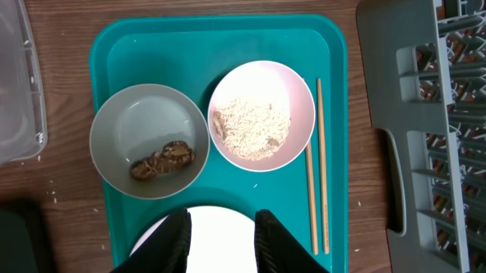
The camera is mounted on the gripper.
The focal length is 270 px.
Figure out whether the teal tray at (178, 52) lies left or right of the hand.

The teal tray? left.

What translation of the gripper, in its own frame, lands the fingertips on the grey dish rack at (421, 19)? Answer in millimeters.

198 mm to the right, 52 mm up and 214 mm forward to get there.

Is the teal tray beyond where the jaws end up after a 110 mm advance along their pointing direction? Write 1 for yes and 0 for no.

1

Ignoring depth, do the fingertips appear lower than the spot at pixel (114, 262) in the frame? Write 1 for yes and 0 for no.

0.

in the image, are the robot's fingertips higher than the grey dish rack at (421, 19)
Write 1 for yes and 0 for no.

0.

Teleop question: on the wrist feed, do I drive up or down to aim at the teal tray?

Up, in the camera frame.

